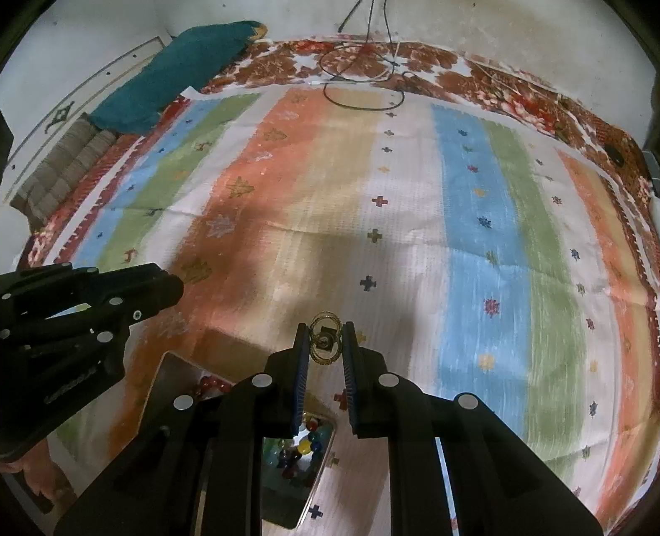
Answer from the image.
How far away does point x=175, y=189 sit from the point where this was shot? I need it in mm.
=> 342 millimetres
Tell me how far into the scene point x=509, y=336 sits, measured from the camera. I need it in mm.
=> 213 millimetres
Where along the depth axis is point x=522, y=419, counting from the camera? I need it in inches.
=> 6.6 inches
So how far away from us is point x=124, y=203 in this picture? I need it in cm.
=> 34.5 centimetres
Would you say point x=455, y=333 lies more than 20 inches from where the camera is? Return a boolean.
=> false
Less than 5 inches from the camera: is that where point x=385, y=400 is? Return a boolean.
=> true
